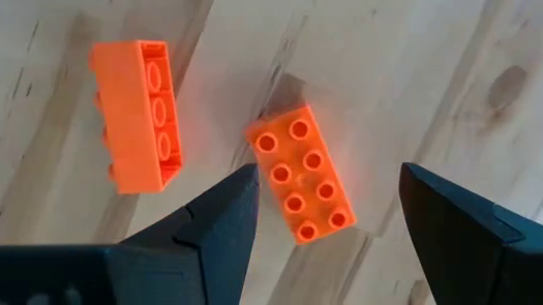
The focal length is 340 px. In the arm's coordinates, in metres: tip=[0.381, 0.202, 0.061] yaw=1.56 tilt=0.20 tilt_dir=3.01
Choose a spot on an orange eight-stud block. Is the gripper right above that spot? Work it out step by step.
Orange eight-stud block: pixel (284, 138)
Spot straight below the gripper: (321, 144)
Offset right in the picture ~ -0.017 m
Offset up in the picture ~ 0.004 m
Picture right, in the arm's axes = (cos(yaw), sin(yaw)) = (cos(1.56), sin(1.56)) = (0.011, 1.000)
Picture up, in the arm's axes = (-sin(yaw), cos(yaw)) = (-1.000, 0.011)
Move = offset right * picture right + offset up * picture up = -0.017 * (0.011, 1.000) + 0.004 * (-1.000, 0.011) = (-0.004, -0.017) m
New position = tip + move = (0.381, 0.202) + (-0.004, -0.017) = (0.377, 0.185) m
Distance to move = sqrt((-0.004)**2 + (-0.017)**2) = 0.017 m
Lined up (within 0.02 m)? 0.017 < 0.02, so yes
